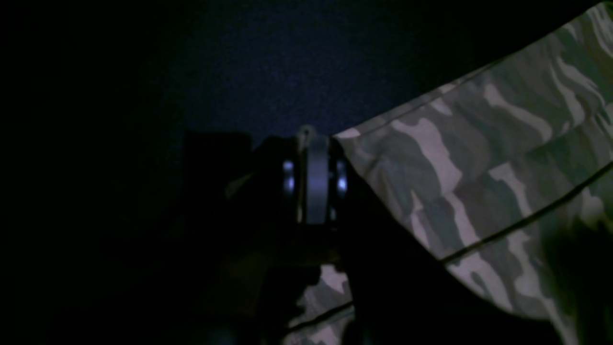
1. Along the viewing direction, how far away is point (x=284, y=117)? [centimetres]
I'd say 16.4 cm.
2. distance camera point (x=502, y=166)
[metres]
Roughly 0.161 m from the viewpoint.
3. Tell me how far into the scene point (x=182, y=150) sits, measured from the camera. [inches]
About 6.4 in from the camera.
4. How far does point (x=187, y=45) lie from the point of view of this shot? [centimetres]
Approximately 16.8 cm.
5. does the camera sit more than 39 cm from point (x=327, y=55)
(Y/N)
N
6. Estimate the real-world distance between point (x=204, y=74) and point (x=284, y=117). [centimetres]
I get 5.9 cm.
